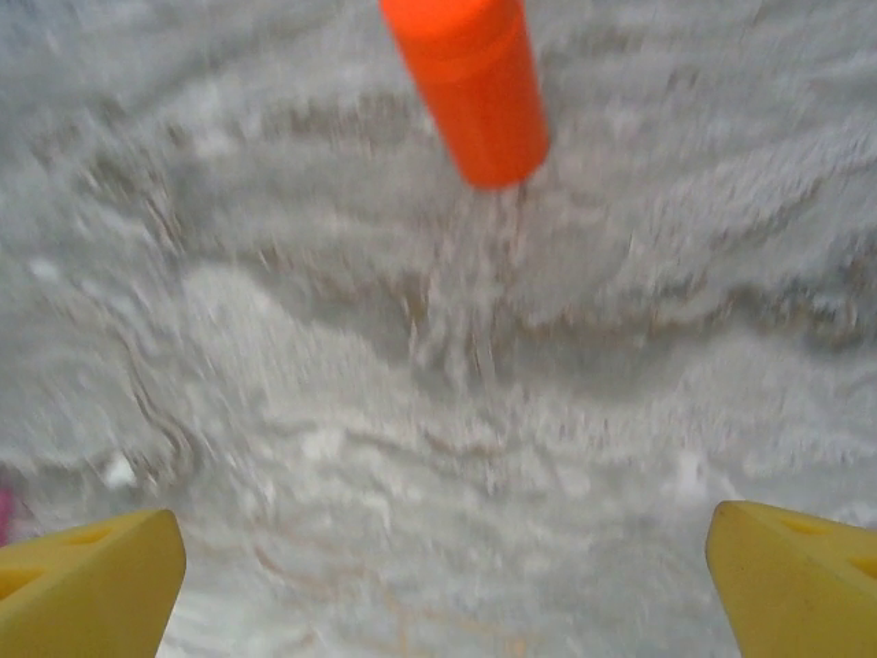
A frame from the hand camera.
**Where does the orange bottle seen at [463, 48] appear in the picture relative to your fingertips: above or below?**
The orange bottle seen at [463, 48] appears above the fingertips in the picture.

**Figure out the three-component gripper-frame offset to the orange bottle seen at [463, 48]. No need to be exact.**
Head 8 millimeters right, 82 millimeters up and 152 millimeters forward.

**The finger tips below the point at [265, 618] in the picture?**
No.

